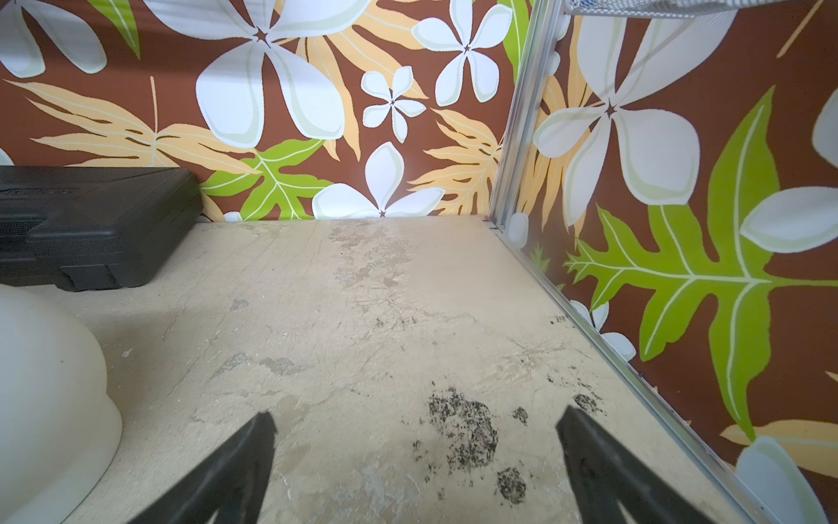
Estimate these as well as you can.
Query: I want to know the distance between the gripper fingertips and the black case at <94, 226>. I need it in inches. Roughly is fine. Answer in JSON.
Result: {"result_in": 14}
